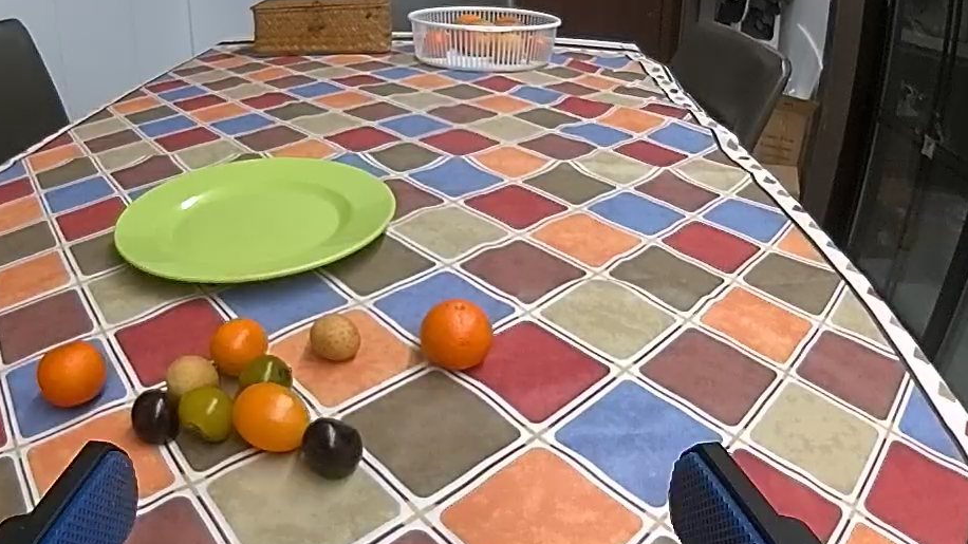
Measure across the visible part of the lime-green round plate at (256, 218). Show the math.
Real size ~ 21.7 cm
Edges: (115, 239), (393, 201)
Apparent size = sqrt((393 - 115)**2 + (239 - 201)**2) = 281 px
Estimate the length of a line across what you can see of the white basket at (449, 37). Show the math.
Real size ~ 23.4 cm
Edges: (412, 35), (554, 41)
Apparent size = sqrt((554 - 412)**2 + (41 - 35)**2) = 142 px
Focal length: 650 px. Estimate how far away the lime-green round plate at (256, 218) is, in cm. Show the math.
Distance from the camera = focal length * real size / apparent size = 650 * 21.7 / 281 = 50.2 cm
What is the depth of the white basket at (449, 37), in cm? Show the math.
Distance from the camera = focal length * real size / apparent size = 650 * 23.4 / 142 = 107.1 cm
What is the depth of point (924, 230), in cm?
135.7
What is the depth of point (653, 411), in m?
0.319
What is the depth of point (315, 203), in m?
0.541
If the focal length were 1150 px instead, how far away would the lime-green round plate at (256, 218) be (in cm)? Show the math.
Distance from the camera = focal length * real size / apparent size = 1150 * 21.7 / 281 = 88.8 cm
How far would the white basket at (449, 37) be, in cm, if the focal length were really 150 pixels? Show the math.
Distance from the camera = focal length * real size / apparent size = 150 * 23.4 / 142 = 24.7 cm
